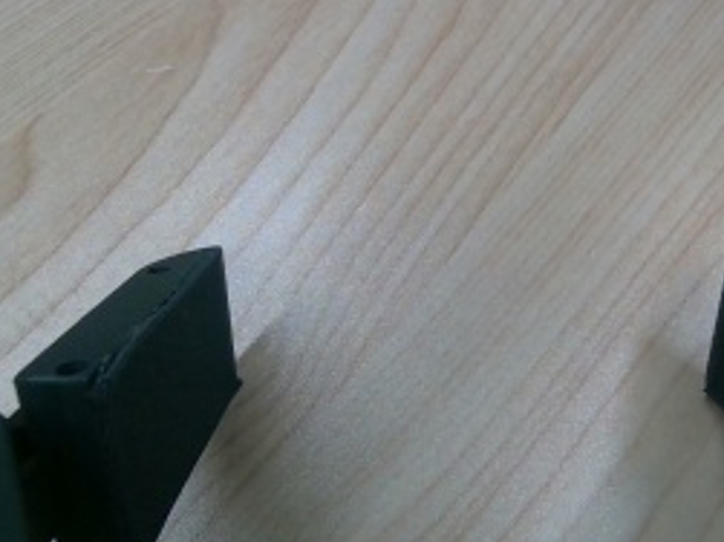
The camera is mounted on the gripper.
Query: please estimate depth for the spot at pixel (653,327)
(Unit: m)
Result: Its depth is about 0.103 meters.
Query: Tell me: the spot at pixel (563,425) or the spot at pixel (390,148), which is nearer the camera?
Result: That would be the spot at pixel (563,425).
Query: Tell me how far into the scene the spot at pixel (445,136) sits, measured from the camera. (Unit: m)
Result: 0.125 meters.
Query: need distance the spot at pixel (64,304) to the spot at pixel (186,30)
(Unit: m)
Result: The distance is about 0.067 meters.
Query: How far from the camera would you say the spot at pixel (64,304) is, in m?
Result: 0.115 meters.
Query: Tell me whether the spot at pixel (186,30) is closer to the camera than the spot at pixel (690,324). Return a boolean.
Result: false
